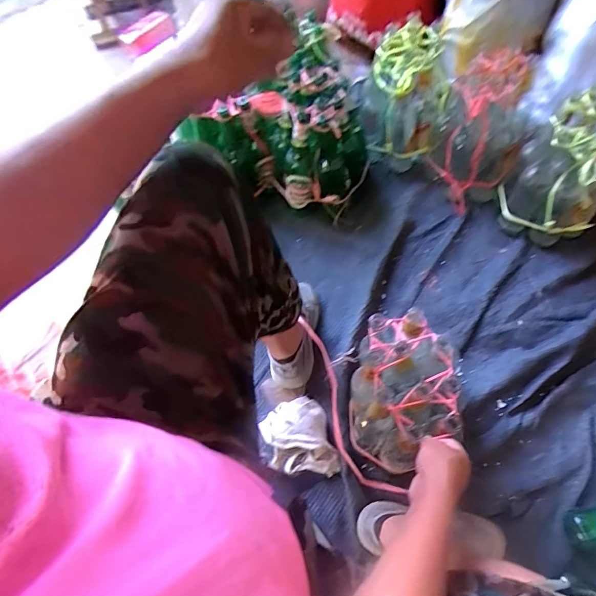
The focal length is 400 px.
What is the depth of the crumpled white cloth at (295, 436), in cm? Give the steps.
Opposite edges: (301, 396), (328, 477)
Real size ≈ 17.4 cm
Size in the image = √((328 − 301)² + (477 − 396)²) = 85 px
Distance = focal length × real size ÷ size in the image = 400 × 17.4 ÷ 85 = 81.9 cm
